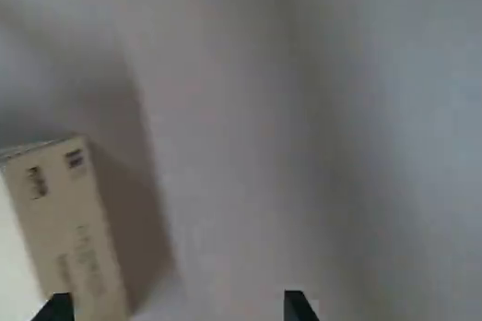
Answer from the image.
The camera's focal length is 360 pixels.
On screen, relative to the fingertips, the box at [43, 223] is higher.
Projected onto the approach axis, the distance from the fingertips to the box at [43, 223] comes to 28.0 centimeters.
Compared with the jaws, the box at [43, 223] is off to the left.
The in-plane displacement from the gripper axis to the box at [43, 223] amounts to 18.8 centimeters left and 4.6 centimeters down.
